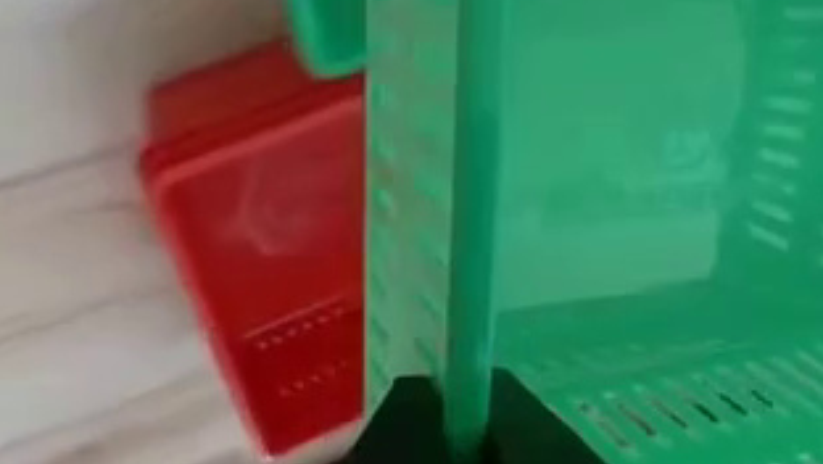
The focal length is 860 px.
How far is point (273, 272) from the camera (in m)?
0.39
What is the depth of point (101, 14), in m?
0.29
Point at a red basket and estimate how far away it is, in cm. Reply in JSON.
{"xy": [257, 130], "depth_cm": 26.2}
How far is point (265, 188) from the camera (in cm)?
35.7
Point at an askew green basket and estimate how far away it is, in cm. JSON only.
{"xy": [771, 106], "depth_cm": 24.0}
